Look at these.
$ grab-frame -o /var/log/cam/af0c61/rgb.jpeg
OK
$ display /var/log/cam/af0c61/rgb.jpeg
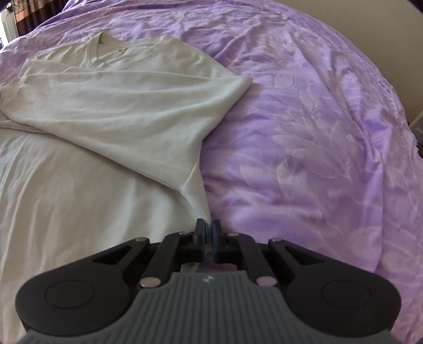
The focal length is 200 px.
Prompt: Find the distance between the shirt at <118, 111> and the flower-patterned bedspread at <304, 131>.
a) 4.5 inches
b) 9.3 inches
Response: b

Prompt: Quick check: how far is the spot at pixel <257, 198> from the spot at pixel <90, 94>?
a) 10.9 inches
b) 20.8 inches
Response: a

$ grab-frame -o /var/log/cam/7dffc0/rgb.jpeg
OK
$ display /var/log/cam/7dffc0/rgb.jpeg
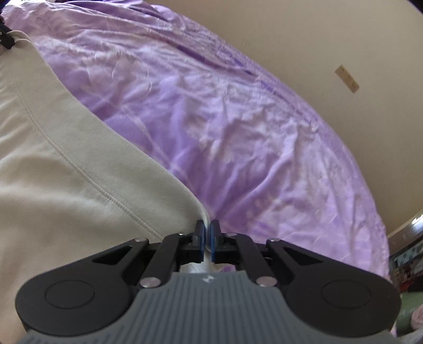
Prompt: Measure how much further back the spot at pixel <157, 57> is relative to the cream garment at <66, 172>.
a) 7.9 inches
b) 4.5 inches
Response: a

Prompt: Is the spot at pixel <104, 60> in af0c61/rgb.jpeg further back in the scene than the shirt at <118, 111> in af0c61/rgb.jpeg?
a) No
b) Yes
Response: b

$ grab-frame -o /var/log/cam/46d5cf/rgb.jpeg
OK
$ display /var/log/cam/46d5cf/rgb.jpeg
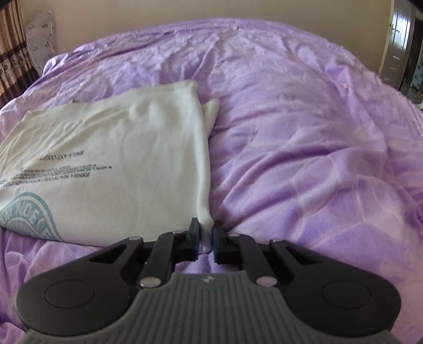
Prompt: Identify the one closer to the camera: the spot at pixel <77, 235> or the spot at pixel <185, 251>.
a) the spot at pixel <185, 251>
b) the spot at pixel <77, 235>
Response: a

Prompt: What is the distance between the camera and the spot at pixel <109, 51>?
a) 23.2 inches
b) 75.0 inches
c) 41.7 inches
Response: a

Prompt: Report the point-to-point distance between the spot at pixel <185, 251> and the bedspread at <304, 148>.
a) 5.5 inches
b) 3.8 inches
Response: a

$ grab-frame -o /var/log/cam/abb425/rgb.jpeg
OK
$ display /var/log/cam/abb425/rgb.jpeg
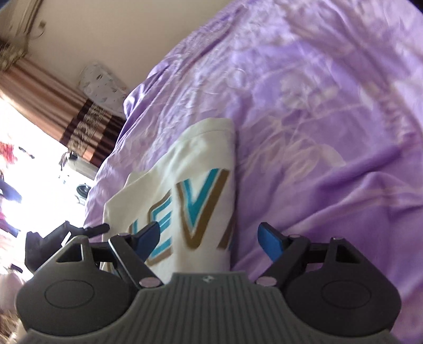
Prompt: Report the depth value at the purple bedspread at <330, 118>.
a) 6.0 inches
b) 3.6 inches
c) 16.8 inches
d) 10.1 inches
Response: a

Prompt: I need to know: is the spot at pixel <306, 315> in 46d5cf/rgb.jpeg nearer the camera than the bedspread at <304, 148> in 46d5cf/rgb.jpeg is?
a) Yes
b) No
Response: a

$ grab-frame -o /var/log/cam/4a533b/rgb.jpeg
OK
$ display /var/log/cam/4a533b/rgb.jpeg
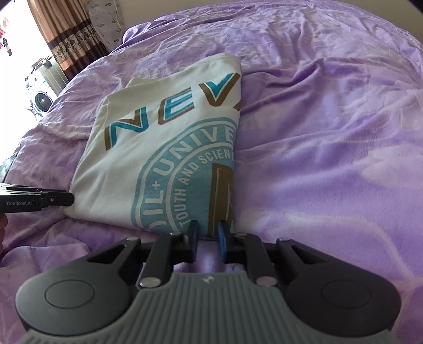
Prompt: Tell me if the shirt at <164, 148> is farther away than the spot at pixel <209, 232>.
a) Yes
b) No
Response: a

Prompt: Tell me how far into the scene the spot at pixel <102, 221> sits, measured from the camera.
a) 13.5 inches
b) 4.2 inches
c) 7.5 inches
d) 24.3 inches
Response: c

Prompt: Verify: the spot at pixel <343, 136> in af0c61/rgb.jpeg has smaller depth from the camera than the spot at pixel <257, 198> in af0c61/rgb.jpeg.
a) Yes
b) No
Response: b

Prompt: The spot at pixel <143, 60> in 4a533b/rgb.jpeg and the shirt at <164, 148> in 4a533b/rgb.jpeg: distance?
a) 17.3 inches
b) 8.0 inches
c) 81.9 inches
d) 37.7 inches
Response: a

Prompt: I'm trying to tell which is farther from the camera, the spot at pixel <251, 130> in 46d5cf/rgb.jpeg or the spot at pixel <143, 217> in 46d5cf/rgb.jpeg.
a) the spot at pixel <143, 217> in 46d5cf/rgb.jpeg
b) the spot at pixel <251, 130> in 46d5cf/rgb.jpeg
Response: b

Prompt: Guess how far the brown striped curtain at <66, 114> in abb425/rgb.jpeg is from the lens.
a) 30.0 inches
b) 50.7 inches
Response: b

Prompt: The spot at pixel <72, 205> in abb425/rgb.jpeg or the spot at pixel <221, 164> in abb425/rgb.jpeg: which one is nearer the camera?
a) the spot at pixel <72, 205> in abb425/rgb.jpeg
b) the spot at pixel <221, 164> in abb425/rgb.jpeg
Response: b

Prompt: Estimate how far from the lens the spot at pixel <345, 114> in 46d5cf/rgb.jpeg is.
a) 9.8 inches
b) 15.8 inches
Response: a

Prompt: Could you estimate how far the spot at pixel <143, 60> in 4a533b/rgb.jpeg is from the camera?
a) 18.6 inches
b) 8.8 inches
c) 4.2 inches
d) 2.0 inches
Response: a

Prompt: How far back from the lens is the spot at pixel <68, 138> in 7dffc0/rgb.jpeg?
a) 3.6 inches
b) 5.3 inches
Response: b

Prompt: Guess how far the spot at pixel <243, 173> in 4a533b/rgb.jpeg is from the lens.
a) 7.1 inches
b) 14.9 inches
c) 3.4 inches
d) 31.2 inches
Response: a

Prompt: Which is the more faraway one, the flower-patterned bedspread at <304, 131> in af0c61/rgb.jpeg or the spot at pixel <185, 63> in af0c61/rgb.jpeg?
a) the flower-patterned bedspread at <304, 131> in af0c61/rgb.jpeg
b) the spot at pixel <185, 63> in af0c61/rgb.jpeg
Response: b

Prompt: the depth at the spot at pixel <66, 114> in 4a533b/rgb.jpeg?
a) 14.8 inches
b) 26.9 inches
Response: a

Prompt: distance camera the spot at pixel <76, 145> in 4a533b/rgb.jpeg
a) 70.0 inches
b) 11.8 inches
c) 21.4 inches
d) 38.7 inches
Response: b

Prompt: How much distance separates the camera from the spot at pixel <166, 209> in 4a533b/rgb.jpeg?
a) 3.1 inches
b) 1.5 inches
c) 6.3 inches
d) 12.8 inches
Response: c

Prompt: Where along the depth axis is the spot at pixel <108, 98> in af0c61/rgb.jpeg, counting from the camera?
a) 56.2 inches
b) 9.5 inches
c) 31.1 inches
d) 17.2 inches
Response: b

